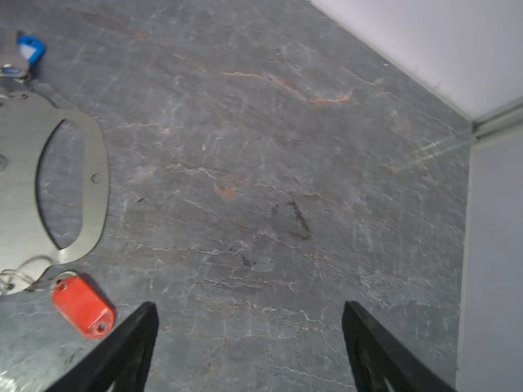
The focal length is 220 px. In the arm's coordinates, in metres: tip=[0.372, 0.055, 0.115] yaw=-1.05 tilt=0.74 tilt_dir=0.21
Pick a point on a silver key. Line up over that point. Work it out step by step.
Silver key: at (5, 57)
Going straight down, the gripper lands at: (214, 277)
Error right in the picture ≈ -0.186 m
Error up in the picture ≈ 0.176 m
Picture right, in the arm's axes = (cos(yaw), sin(yaw)) = (cos(-1.05), sin(-1.05)) = (0.498, -0.867)
Picture up, in the arm's axes = (-sin(yaw), cos(yaw)) = (0.867, 0.498)
Move = error right × picture right + error up × picture up = -0.186 × (0.498, -0.867) + 0.176 × (0.867, 0.498) = (0.060, 0.249) m
Target = tip + move = (0.372, 0.055) + (0.060, 0.249) = (0.432, 0.304) m
Length of the move = √(0.060² + 0.249²) = 0.256 m
Lined up already (within 0.02 m)? 0.256 ≥ 0.02, so no
